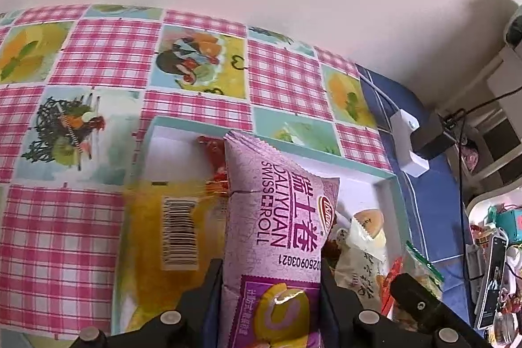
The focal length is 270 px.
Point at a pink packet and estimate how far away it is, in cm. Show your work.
Position in the image: (281, 207)
Edge pixels: (226, 248), (320, 251)
Apparent span = √((320 − 226)² + (251 − 248)²) = 94 px
Physical span ≈ 3.4 cm
Distance = focal length × physical span / apparent span = 270 × 3.4 / 94 = 9.8 cm
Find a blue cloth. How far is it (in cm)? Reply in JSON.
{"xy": [434, 199], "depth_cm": 38.7}
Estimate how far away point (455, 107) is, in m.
0.523
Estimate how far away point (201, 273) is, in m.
0.150
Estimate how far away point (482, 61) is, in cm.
43.0
